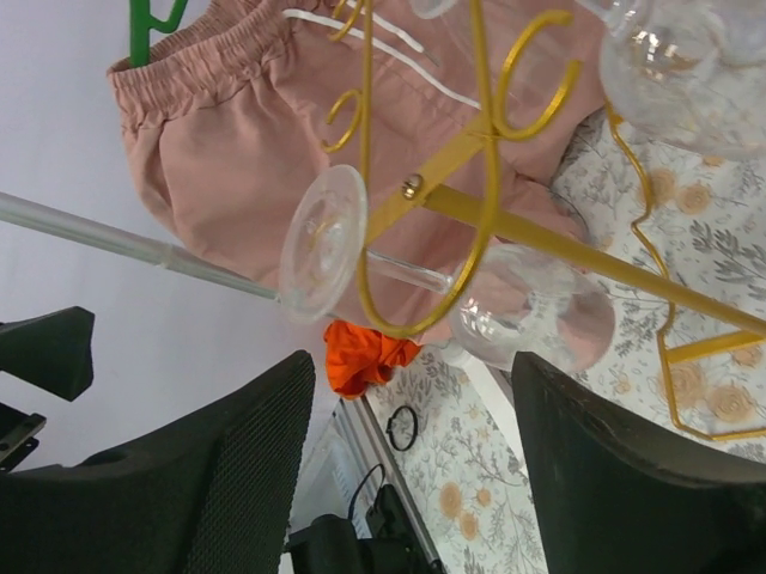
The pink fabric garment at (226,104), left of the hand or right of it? Left.
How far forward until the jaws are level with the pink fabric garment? 26.2 centimetres.
